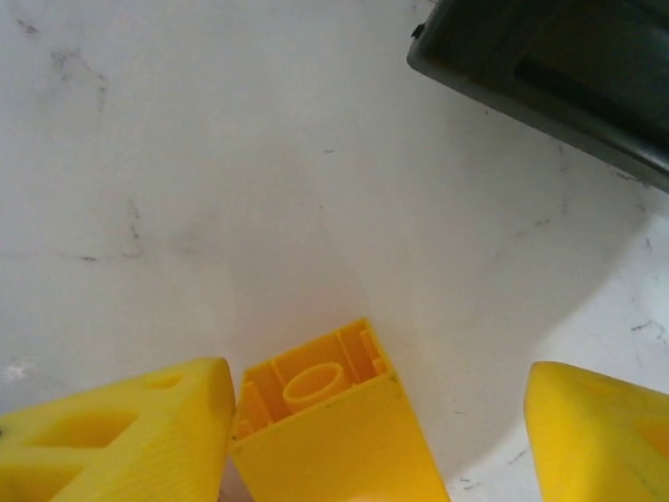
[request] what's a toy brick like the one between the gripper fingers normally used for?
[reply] it's for clicking together with other bricks to build things.
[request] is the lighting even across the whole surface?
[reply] no, part of it is in shadow
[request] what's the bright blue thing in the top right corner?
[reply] the thing in the top right corner isn't bright blue, it's a very dark, nearly black object.
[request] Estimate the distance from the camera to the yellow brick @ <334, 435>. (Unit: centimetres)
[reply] 8.2
